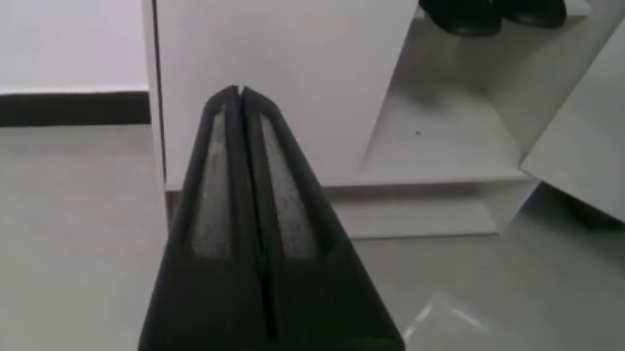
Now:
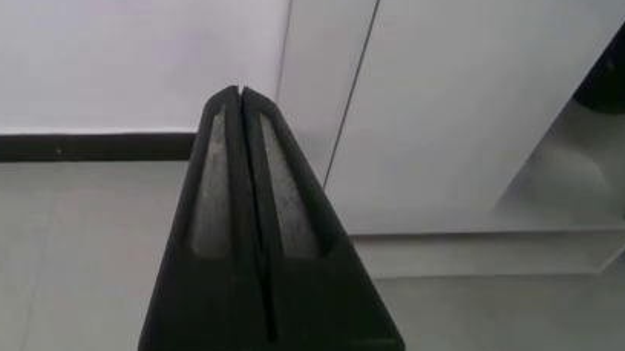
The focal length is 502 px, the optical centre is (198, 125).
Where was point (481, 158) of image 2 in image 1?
[333, 92]
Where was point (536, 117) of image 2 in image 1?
[382, 38]
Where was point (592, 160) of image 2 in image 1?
[490, 109]
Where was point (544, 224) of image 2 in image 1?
[430, 175]
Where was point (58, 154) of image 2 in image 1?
out of view
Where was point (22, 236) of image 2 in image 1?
out of view
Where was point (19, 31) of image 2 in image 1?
out of view
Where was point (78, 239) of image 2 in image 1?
out of view
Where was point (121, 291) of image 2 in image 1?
out of view
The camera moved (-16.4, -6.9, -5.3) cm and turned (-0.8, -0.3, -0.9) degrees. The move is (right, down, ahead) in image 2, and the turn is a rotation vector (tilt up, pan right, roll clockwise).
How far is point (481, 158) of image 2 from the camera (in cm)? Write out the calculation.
In image 1: (333, 92)
Lens distortion: small
With the camera's turn undone = (333, 92) rotated by (0.8, 0.3, 0.9) degrees = (337, 87)
Parallax in x = 337 - 481 = -144 px
Pixels from centre = 337 - 198 = 139 px
Depth = (focal length * move right - pixels from centre * move ahead) / parallax = (502 * (-16.4) - 139 * (-5.3)) / (-144) = (-8232.8 - (-736.7)) / (-144) = -7496.1 / (-144) = 52.1 cm
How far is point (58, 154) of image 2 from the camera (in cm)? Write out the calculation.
In image 1: out of view, so can't triangulate
Depth: about 76.6 cm
